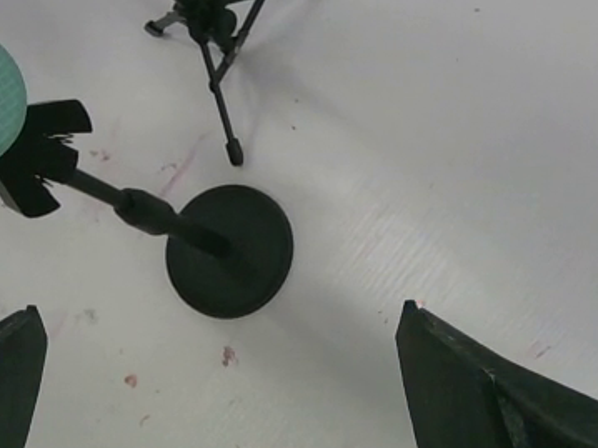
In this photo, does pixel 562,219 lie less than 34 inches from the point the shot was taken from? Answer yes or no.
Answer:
yes
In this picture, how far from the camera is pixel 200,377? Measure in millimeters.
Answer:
roughly 519 millimeters
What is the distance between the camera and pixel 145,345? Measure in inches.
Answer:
roughly 21.4 inches
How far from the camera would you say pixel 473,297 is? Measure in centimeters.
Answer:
roughly 46.4 centimeters
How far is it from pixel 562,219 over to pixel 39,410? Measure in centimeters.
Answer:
roughly 45.7 centimeters
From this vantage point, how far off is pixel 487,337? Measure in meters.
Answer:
roughly 0.455 meters
